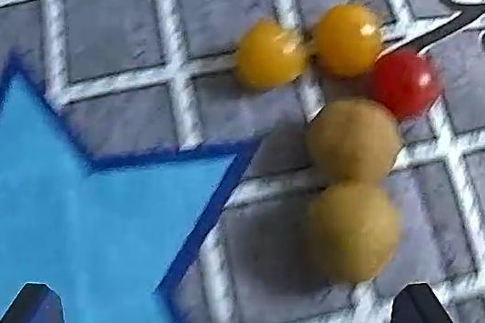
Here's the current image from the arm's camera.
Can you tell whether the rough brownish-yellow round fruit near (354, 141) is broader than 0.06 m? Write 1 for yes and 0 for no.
0
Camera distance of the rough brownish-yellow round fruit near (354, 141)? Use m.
0.146 m
